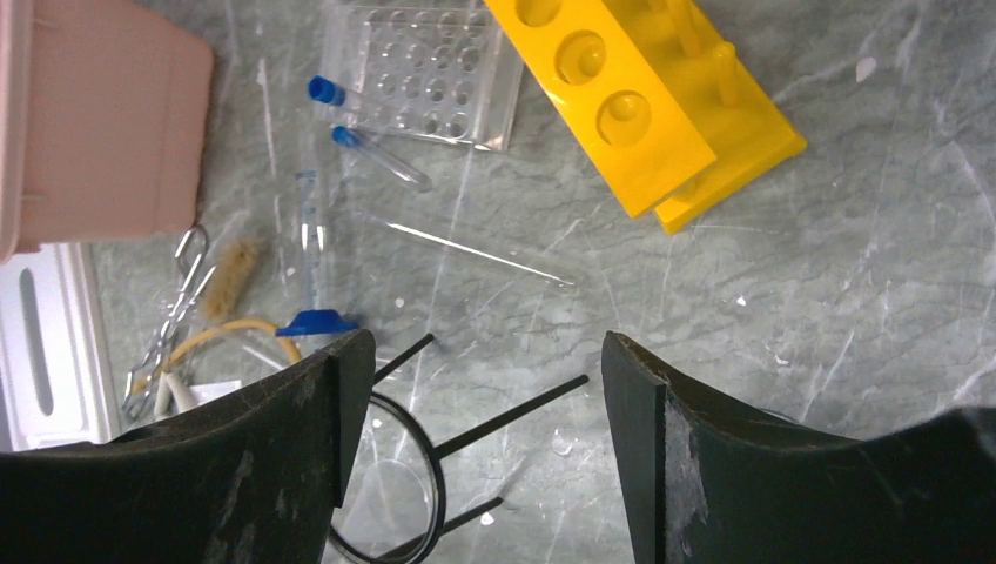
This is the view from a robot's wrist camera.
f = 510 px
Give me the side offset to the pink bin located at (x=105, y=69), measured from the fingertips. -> 26.3 cm left
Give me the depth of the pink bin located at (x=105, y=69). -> 33.6 cm
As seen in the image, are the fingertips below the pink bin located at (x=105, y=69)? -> yes
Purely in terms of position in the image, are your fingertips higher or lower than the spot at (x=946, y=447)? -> higher
